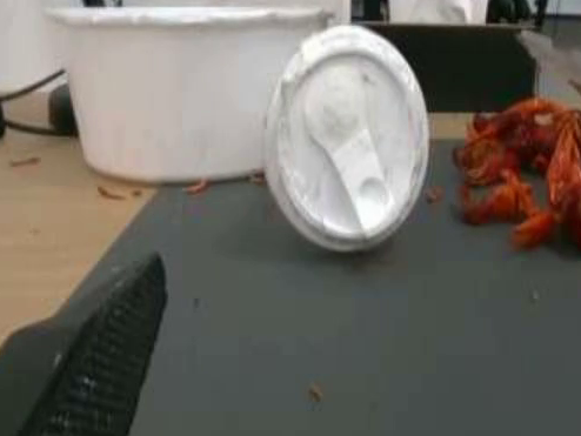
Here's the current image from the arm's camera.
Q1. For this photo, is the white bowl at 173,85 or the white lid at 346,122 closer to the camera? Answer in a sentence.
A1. The white lid sits closer.

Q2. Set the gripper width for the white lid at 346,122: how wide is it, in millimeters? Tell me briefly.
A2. About 83mm, judging by the image.

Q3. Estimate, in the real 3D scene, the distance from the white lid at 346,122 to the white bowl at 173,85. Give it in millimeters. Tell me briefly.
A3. Close to 153mm.

